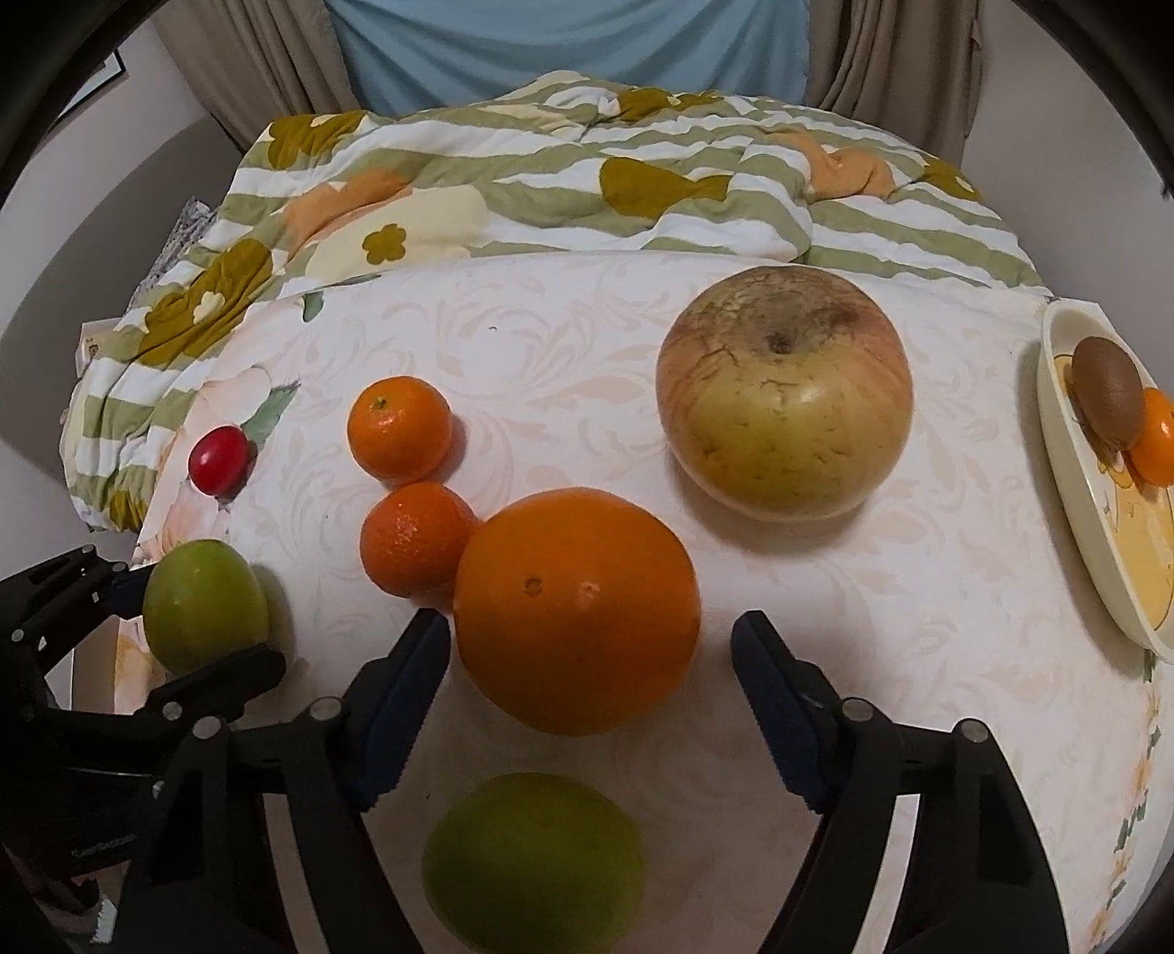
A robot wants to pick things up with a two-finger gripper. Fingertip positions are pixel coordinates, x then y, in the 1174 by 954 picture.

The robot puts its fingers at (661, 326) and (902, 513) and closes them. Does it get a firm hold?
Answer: Yes

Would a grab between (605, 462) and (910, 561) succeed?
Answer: No

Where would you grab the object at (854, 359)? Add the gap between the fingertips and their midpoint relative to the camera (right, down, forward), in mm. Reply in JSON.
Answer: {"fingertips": [[635, 350], [918, 477]], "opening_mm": 90, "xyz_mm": [52, -26, 114]}

